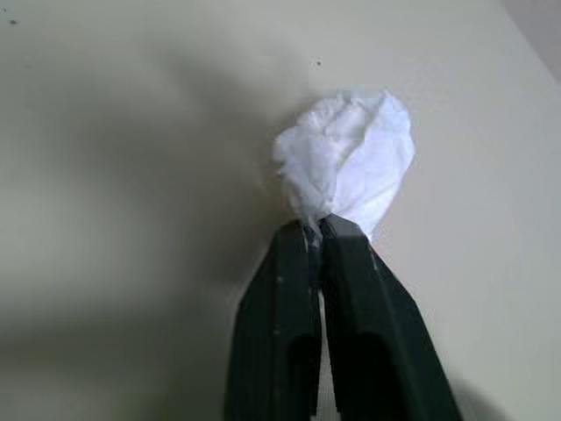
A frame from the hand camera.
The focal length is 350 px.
(1) How far from point [44, 100] is the crumpled white tissue at [346, 158], in millimeters?
Solution: Approximately 81 millimetres.
(2) Range to point [202, 70], in millimeters?
Solution: 112 millimetres or so.
(3) which is nearer, the crumpled white tissue at [346, 158] or point [262, 268]
Solution: point [262, 268]
(4) Tell me the distance between the camera and point [44, 100]. Give it in millimeters.
Solution: About 88 millimetres from the camera.
